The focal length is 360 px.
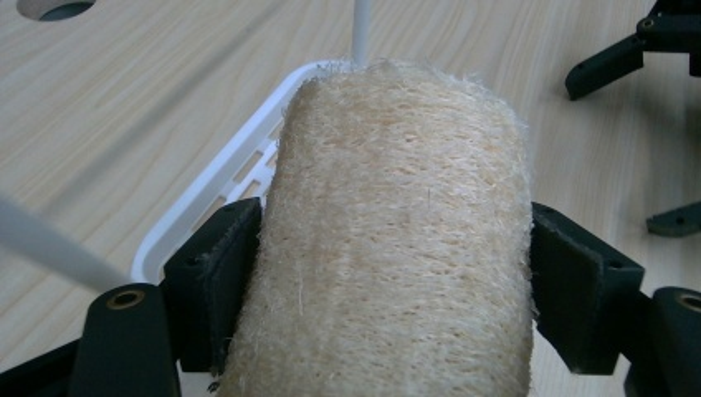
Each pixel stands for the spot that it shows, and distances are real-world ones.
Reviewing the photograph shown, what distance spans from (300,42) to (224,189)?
12.3 cm

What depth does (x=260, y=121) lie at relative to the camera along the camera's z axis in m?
0.193

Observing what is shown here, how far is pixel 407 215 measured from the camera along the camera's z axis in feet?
0.211

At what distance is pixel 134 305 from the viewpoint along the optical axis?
0.062 m

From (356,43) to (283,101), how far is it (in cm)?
7.5

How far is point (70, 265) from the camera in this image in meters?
0.159

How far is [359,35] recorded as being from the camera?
249 mm

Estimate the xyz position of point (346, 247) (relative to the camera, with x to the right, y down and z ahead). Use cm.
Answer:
(-0.1, 0.8, 6.3)

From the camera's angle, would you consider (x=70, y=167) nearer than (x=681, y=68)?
Yes

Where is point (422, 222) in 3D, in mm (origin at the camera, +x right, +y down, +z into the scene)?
(13, 4, 64)

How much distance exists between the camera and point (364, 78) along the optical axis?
0.245ft

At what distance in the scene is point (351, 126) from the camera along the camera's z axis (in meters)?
0.072

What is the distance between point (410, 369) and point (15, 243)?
19.4cm

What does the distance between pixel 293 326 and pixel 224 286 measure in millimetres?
18

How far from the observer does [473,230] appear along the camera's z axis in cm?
6.6

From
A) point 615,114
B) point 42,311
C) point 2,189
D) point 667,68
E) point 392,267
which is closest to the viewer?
point 392,267

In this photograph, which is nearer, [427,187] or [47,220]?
[427,187]

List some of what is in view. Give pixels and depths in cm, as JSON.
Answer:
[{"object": "loofah sponge", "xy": [397, 248], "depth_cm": 6.2}]
